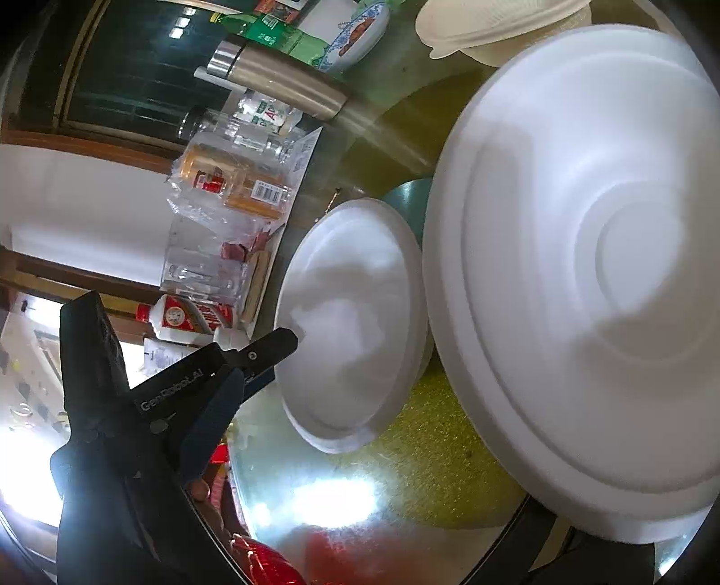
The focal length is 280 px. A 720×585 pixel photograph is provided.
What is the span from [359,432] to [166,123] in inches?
67.64

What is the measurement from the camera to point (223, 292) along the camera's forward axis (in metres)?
0.40

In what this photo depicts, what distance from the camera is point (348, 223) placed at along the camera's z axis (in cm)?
13.8

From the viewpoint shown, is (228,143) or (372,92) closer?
(372,92)

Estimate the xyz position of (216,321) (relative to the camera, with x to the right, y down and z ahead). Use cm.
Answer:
(-22.1, 4.4, 39.6)

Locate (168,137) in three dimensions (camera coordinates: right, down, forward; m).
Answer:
(-1.051, -0.869, 1.095)

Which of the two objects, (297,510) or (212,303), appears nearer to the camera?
(297,510)

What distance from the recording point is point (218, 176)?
0.993 ft

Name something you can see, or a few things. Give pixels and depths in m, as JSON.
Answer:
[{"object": "plate", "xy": [356, 324], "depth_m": 0.154}]

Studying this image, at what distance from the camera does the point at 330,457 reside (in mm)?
199

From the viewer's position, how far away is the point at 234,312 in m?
0.41

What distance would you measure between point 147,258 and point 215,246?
1546 mm

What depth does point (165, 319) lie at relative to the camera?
341mm

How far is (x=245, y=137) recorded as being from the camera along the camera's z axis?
1.124 feet

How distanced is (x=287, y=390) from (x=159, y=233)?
1.72 m

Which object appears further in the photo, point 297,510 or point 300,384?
point 297,510

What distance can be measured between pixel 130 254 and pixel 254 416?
169.7 centimetres

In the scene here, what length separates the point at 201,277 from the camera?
14.10 inches
